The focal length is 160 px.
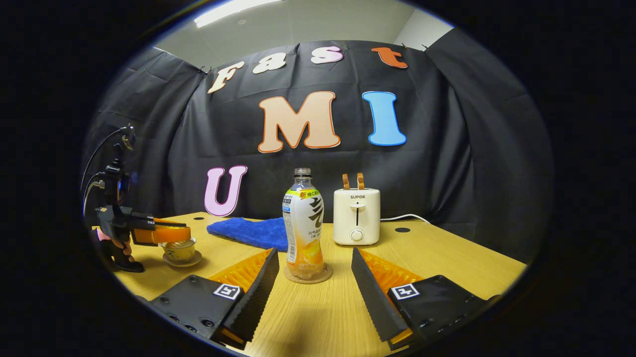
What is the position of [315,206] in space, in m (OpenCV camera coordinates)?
(-0.004, 0.037, 0.221)

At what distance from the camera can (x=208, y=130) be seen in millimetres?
808

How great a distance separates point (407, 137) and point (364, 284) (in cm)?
65.8

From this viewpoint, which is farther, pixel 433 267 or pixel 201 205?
pixel 201 205

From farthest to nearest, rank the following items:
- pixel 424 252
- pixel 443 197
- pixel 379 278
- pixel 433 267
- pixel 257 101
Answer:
pixel 257 101, pixel 443 197, pixel 424 252, pixel 433 267, pixel 379 278

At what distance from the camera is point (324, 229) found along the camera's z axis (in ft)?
1.89

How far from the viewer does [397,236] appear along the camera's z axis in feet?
1.41

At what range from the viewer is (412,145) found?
1.854 feet

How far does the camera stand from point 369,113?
609mm

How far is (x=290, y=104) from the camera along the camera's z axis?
696 mm

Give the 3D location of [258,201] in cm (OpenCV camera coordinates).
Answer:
(-29.3, 10.5, 73.3)

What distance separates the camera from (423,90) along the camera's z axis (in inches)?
21.09

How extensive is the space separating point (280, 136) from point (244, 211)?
46.8cm

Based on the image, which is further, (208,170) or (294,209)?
(208,170)

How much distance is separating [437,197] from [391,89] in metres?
0.60

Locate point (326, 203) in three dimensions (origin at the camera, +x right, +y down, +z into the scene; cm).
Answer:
(3.6, 10.2, 67.0)

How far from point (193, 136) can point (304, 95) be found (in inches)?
33.35

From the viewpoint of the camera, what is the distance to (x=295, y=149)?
68.8 centimetres

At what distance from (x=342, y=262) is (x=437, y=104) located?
83.1cm

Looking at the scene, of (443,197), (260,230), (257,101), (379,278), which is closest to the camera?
(379,278)

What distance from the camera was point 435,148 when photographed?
1.753 feet

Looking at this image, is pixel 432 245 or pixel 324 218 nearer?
pixel 432 245

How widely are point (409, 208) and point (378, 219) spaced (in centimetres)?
30.5
